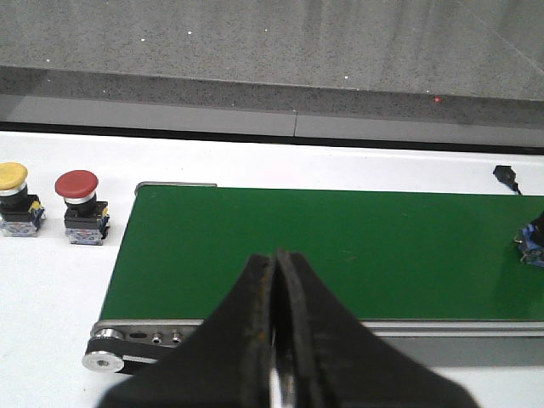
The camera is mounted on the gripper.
The surface at 221,214 lies at roughly 15.5 inches from the camera.
The surface at 365,335 is at a depth of 2.9 inches.
The distance between the lens and the surface at 325,345 is 2.8 inches.
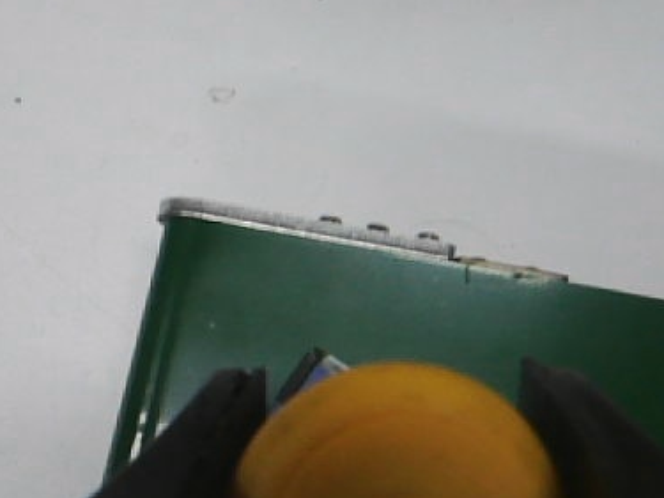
The surface at 247,195 lies at roughly 12.2 inches from the camera.
The surface at 365,181 is at a depth of 12.3 inches.
The distance between the lens and the surface at 291,169 is 12.3 inches.
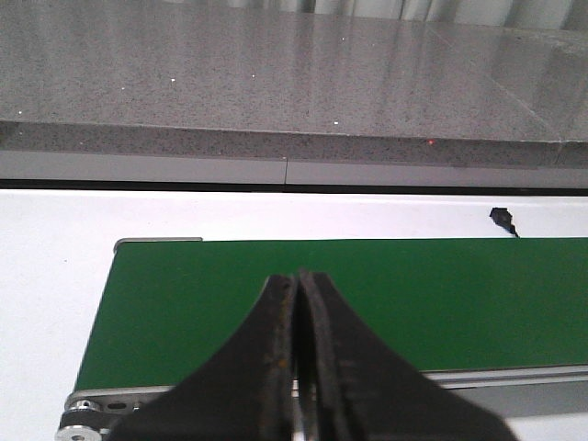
The surface at 53,288 lies at roughly 18.0 inches from the camera.
The surface at 122,165 is at a depth of 23.2 inches.
The distance between the lens and the surface at 109,322 is 13.7 inches.
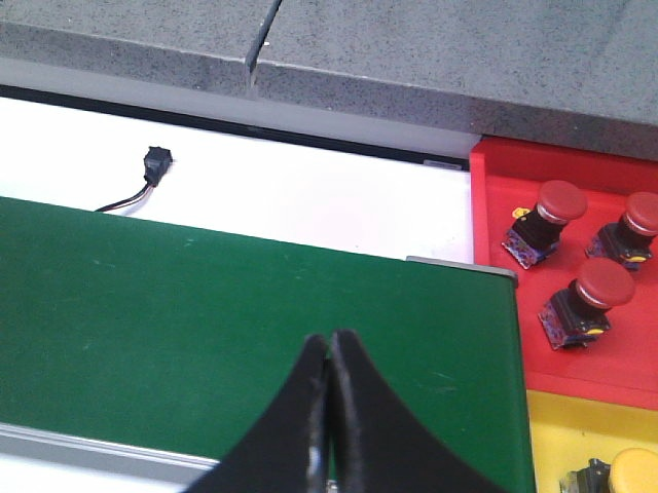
The surface at 542,241 lies at roughly 16.4 inches from the camera.
The surface at 454,432 is at a depth of 11.3 inches.
The distance between the lens and the surface at 621,260 is 16.3 inches.
